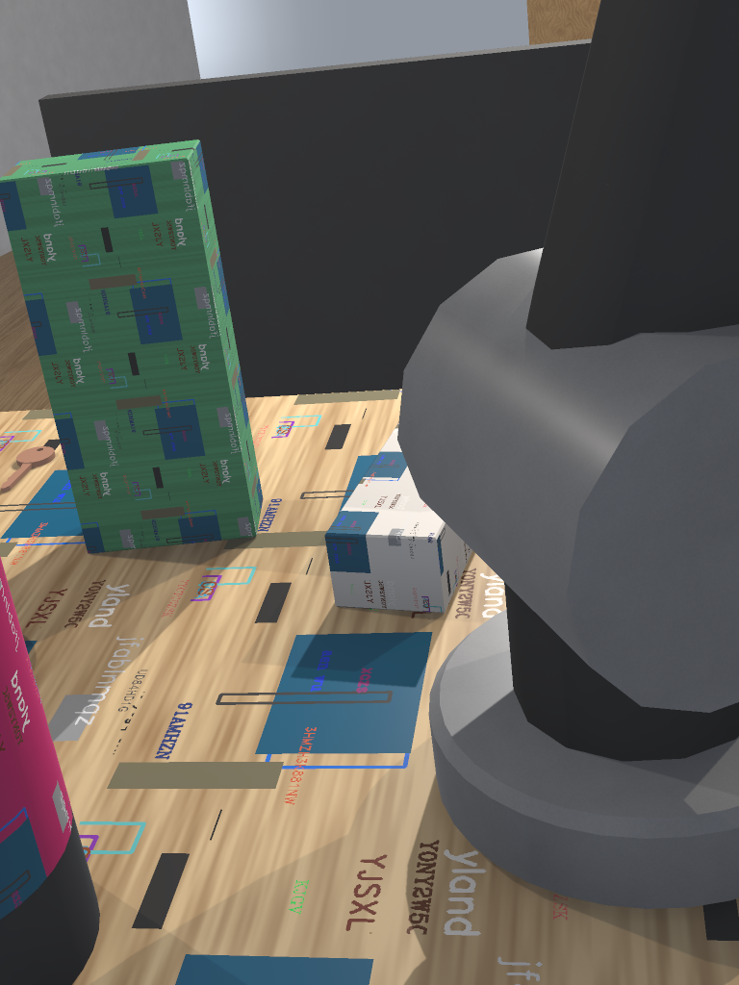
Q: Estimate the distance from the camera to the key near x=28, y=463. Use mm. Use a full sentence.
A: The camera sees the key near x=28, y=463 at a depth of 738 mm.
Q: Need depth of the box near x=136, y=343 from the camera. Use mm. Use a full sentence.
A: The box near x=136, y=343 lies at roughly 585 mm from the camera.
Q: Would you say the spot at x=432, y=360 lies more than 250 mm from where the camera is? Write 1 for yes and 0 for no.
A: 1
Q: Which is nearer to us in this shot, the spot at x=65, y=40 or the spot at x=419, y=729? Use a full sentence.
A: Measured from the camera, the closer of the spot at x=65, y=40 and the spot at x=419, y=729 is the spot at x=419, y=729.
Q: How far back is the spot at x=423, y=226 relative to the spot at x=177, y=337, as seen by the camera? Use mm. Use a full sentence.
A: In this image, the spot at x=423, y=226 is behind the spot at x=177, y=337 by roughly 398 mm.
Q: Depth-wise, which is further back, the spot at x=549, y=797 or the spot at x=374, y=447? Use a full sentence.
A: Of the spot at x=549, y=797 and the spot at x=374, y=447, the more remote from the camera is the spot at x=374, y=447.
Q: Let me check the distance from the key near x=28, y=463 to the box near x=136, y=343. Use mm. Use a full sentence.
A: The vector from the key near x=28, y=463 to the box near x=136, y=343 has a length of 184 mm.
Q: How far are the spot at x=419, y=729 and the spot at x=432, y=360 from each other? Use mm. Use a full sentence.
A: The real-world distance between the spot at x=419, y=729 and the spot at x=432, y=360 is approximately 148 mm.
